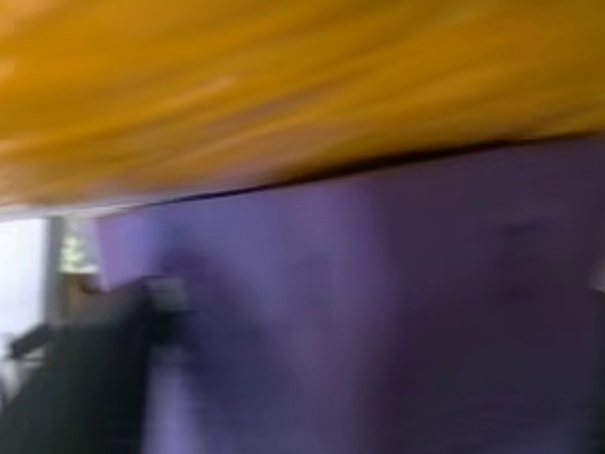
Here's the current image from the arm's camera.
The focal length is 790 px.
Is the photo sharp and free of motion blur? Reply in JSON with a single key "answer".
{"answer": "no"}
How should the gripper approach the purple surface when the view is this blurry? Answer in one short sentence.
Move slowly and wait for a clearer view before making contact with it.
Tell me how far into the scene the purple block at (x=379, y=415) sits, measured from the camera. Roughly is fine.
0.07m
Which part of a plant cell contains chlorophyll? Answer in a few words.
The chloroplasts
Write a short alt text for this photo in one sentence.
A blurry close-up of an orange-yellow area above a large purple surface.
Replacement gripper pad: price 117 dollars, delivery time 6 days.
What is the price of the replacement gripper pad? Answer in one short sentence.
The replacement gripper pad costs 117 dollars.
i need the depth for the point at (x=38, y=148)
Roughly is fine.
0.06m
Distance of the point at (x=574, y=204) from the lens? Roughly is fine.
0.07m
